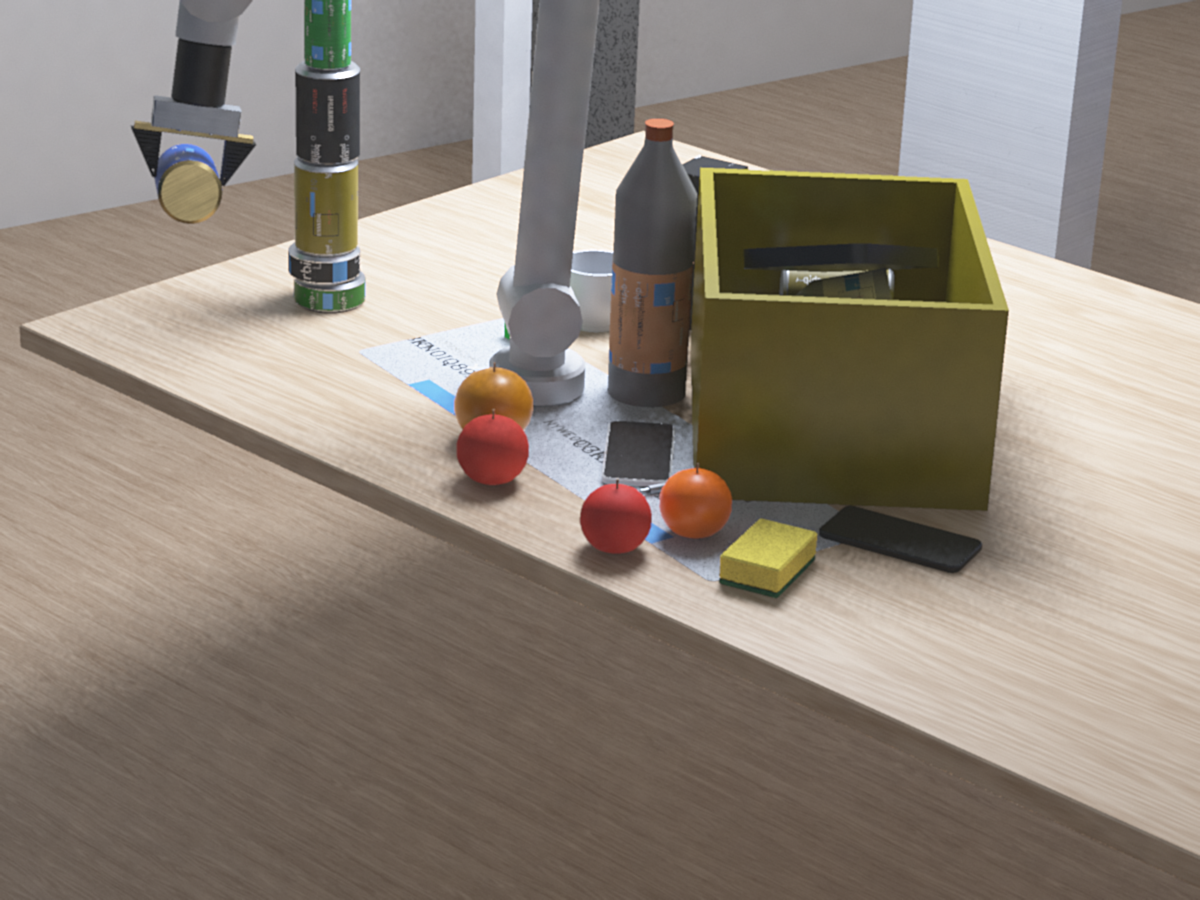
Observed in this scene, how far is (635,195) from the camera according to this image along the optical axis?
2.897m

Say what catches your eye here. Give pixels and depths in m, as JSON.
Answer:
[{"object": "can", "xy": [326, 209], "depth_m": 3.146}]

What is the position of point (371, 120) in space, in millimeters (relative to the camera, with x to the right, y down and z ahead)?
(-467, -673, 5567)

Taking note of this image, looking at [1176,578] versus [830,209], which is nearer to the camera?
[1176,578]

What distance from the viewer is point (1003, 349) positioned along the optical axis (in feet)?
8.873

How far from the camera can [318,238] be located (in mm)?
3161

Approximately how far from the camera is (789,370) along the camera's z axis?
271.9 centimetres

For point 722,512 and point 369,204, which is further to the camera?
point 369,204

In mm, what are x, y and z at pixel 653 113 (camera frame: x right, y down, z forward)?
(117, -735, 5946)

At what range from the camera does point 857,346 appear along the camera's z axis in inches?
106.55

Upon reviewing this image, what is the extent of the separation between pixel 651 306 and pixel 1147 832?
932 millimetres

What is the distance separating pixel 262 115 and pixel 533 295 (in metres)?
2.598

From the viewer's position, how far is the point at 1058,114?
4309 millimetres

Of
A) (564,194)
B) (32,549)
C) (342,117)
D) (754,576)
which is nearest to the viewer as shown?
(754,576)

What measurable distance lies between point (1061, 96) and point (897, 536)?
1775 millimetres

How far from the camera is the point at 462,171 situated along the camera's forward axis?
18.190 feet

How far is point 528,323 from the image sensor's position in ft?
9.638

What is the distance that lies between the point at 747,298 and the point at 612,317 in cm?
31.3
